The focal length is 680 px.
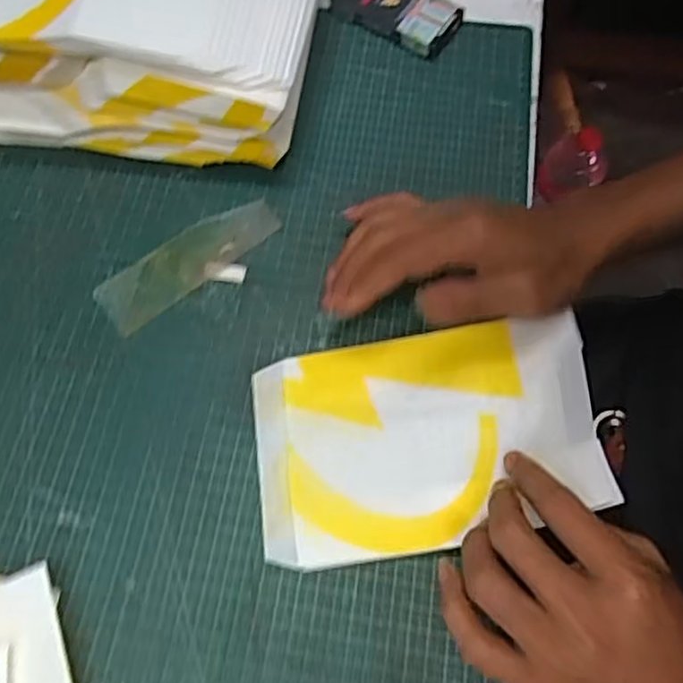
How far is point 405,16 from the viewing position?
479mm

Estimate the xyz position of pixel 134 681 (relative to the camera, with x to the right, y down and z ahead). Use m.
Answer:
(-0.104, 0.165, 0.387)

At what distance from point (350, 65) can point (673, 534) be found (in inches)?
15.00

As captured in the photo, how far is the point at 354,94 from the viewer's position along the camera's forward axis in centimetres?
48.1

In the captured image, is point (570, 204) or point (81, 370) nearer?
point (570, 204)

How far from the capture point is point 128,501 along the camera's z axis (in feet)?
1.348

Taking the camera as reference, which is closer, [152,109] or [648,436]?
[152,109]

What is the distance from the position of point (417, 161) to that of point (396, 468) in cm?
20.9

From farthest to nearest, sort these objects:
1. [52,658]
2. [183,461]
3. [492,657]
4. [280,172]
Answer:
[280,172] > [183,461] > [52,658] > [492,657]

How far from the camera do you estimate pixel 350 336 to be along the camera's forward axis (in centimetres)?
43.2

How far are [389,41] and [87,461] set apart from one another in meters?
0.353

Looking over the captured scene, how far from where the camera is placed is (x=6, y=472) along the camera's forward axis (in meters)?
0.422

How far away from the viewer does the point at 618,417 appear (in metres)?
0.487

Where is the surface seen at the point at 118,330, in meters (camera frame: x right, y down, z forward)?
(-0.141, -0.010, 0.439)

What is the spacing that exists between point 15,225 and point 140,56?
0.543ft

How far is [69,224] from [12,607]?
231 millimetres

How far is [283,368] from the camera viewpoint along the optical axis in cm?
42.3

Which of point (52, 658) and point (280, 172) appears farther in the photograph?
point (280, 172)

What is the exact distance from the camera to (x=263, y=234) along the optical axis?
0.454m

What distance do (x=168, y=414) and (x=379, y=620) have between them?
0.528ft

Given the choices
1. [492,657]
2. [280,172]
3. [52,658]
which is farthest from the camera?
[280,172]

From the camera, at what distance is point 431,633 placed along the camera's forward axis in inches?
15.16

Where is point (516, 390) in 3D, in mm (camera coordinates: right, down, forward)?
(97, 24, 389)
